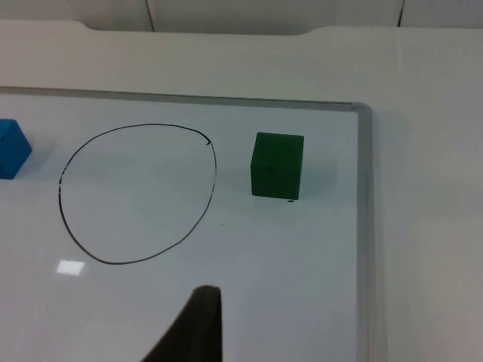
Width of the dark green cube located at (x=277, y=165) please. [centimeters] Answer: About 5.0 centimeters
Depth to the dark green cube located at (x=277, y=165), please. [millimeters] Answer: About 451 millimeters
